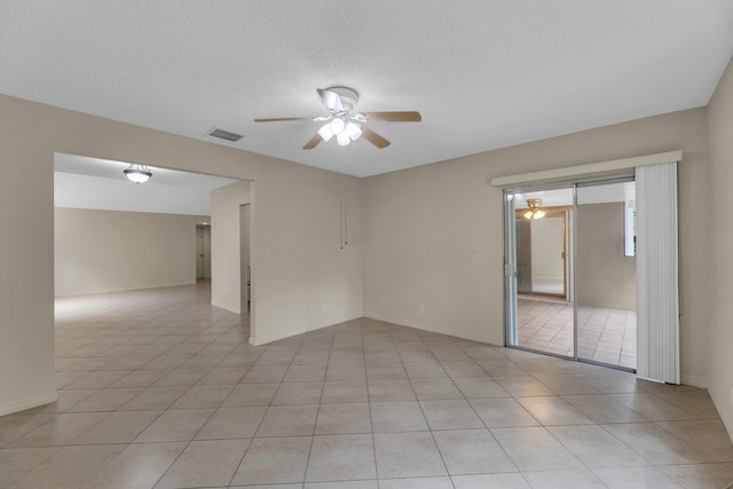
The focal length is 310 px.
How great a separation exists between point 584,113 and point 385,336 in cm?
346

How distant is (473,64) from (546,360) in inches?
125

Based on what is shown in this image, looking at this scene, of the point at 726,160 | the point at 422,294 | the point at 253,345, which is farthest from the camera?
the point at 422,294

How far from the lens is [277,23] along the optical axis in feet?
5.48

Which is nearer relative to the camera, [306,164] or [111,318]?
[306,164]

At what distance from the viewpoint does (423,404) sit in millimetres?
2504

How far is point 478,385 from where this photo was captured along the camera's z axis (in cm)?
284

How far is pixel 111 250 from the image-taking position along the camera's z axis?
8.62 metres

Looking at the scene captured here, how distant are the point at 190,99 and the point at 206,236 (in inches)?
420

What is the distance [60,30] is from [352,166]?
3374 millimetres

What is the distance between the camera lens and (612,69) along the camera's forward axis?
214 cm

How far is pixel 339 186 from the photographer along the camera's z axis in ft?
17.0

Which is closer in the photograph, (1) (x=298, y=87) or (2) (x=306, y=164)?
(1) (x=298, y=87)

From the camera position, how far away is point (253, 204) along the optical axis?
4074 millimetres

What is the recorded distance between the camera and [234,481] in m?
1.69

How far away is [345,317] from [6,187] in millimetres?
4130

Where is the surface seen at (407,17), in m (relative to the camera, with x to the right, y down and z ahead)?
(0.22, -1.21, 1.63)

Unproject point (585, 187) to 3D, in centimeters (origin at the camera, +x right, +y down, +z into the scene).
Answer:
(246, -64, 344)

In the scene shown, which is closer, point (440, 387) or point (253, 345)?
point (440, 387)

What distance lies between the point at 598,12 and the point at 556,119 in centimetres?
154

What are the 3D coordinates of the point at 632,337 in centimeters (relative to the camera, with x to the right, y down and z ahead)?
(333, 116, 384)

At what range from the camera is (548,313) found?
16.7 ft

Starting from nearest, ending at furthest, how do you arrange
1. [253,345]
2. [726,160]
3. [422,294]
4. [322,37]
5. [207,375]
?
[322,37], [726,160], [207,375], [253,345], [422,294]
